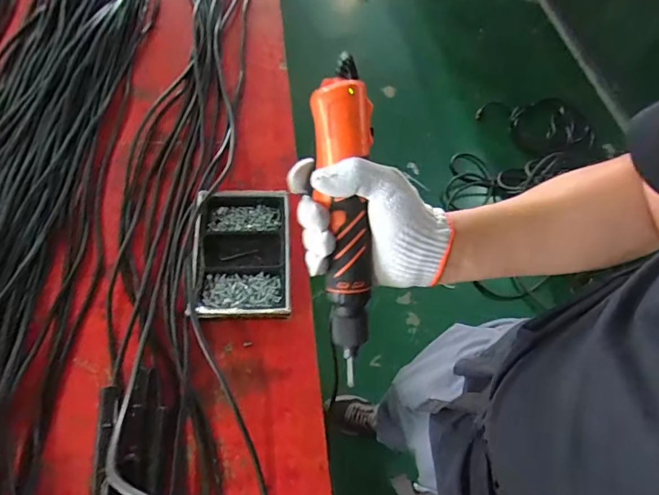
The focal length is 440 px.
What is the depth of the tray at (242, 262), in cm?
71.6
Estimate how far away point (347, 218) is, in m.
0.360
